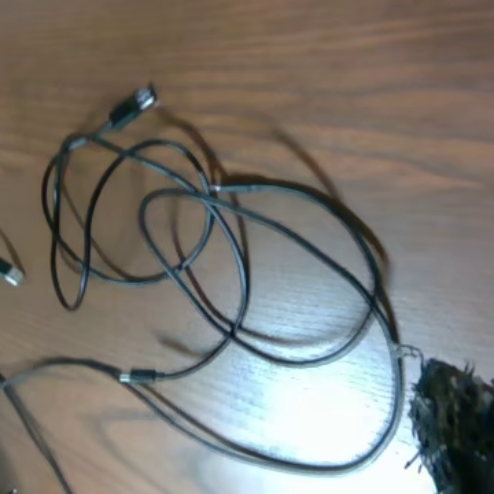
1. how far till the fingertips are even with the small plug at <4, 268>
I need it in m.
0.290 m
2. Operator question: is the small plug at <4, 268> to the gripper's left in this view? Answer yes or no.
yes
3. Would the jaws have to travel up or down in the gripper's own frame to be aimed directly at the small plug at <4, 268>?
down
